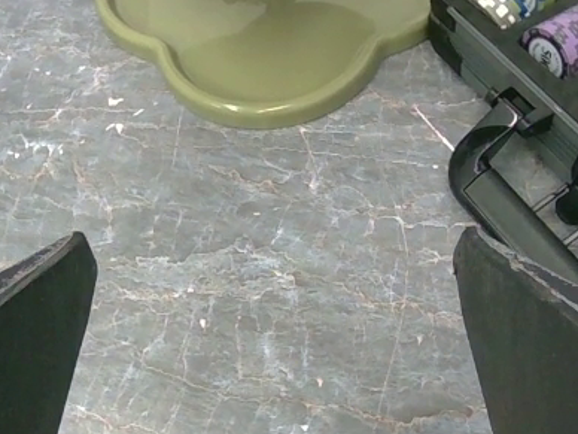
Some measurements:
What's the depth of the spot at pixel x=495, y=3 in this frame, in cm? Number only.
38.5
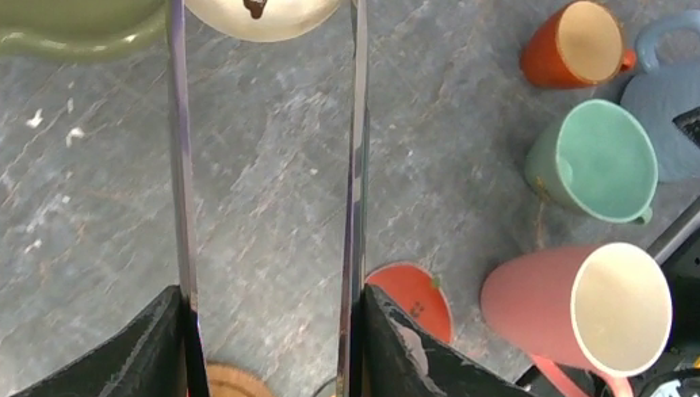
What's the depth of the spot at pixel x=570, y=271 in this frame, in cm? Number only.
37.2
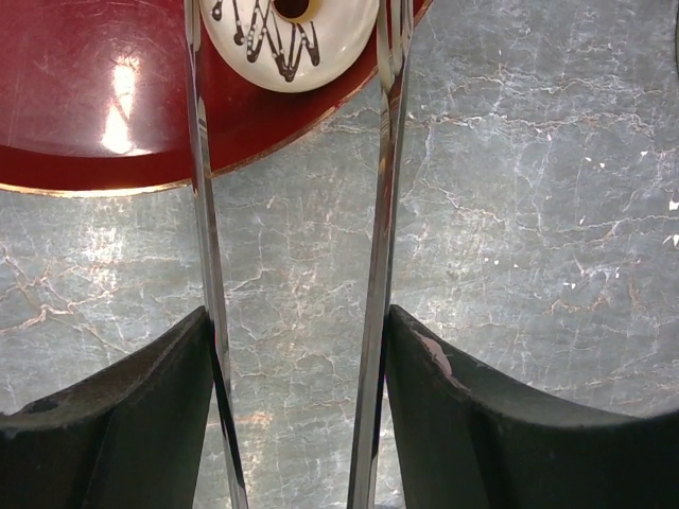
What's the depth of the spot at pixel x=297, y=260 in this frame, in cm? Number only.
23.6
